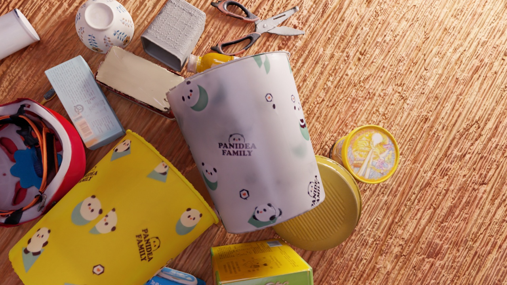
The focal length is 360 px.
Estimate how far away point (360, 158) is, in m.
0.717
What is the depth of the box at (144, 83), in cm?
71.2
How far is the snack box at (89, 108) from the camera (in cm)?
72.0
